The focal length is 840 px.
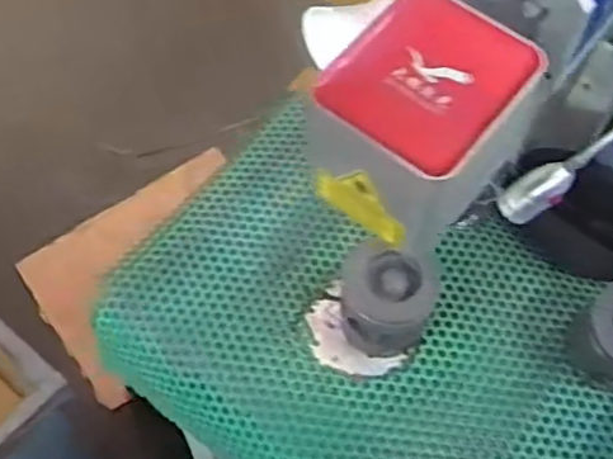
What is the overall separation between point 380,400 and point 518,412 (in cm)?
13.7

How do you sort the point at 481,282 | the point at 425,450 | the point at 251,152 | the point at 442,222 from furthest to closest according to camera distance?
1. the point at 251,152
2. the point at 481,282
3. the point at 425,450
4. the point at 442,222

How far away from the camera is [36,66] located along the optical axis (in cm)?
227.0

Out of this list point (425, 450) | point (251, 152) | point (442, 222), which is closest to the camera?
point (442, 222)

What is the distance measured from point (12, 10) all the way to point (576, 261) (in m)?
1.858

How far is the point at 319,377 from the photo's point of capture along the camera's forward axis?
0.828 meters

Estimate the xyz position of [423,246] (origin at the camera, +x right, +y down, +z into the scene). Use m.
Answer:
(0.079, 0.012, 0.566)

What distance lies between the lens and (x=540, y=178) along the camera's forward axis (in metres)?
0.673

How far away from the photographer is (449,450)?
0.796 metres

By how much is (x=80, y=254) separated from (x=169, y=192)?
0.755 feet

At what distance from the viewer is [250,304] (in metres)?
0.867

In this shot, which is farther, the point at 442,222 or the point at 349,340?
the point at 349,340

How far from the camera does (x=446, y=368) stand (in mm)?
848

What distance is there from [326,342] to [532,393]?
0.694 feet

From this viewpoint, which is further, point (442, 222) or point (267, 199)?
point (267, 199)

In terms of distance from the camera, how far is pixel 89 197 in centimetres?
205.1

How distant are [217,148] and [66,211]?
449 mm

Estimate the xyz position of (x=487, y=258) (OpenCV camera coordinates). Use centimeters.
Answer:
(19.5, 3.1, 90.1)

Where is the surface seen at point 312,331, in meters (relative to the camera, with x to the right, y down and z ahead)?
(0.006, 0.104, 0.858)

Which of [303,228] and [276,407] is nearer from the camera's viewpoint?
[276,407]

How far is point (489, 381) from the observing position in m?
0.845

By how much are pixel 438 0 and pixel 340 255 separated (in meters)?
0.402

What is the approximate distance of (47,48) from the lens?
7.490ft
